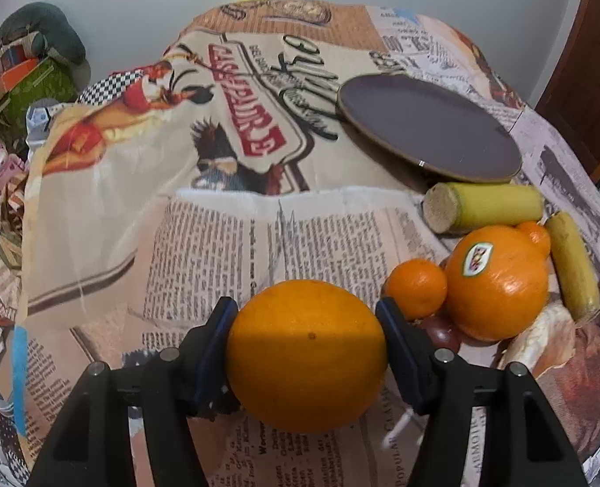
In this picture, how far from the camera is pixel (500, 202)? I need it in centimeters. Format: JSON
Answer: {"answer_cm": 15.3}
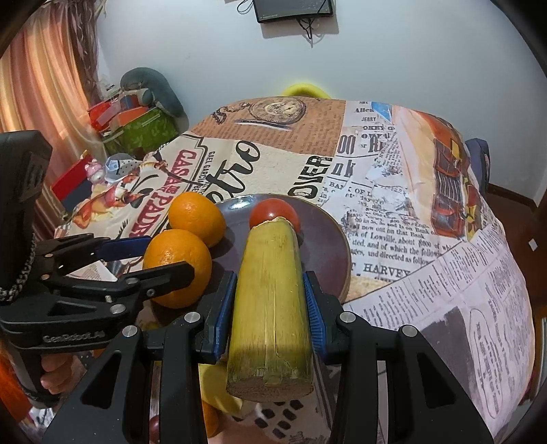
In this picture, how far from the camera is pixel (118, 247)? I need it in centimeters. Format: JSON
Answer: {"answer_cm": 14.9}
